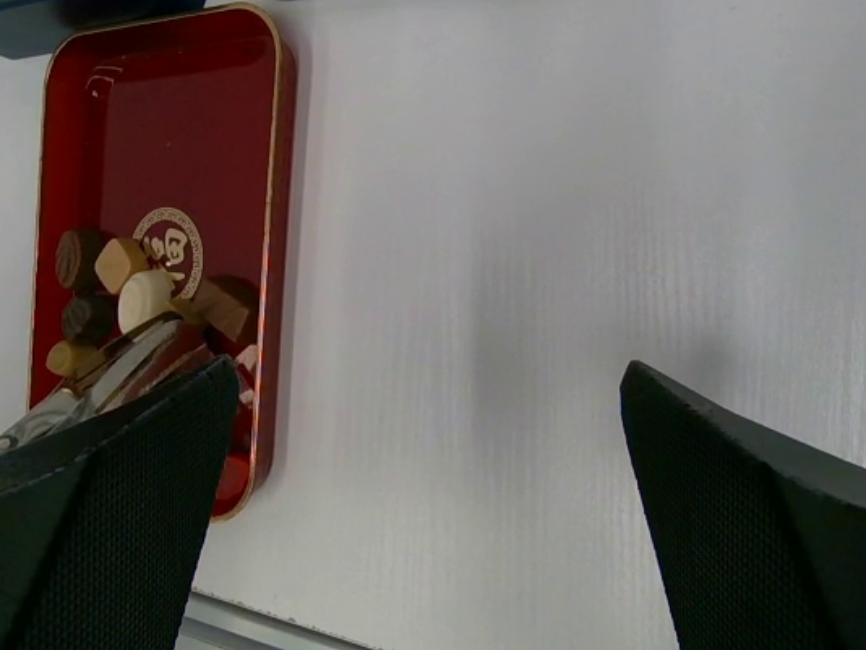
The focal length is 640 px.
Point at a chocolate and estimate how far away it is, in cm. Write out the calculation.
Location: (77, 252)
Edge pixels: (75, 289), (82, 229)
Apparent span = sqrt((82 - 75)**2 + (289 - 229)**2) = 60 px
Physical span ~ 3.3 cm
Depth = focal length * physical span / apparent span = 640 * 3.3 / 60 = 35.2 cm
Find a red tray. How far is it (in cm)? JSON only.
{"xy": [167, 114], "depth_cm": 33.2}
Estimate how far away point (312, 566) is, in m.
0.290
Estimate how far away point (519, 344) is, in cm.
24.8
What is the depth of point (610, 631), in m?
0.231
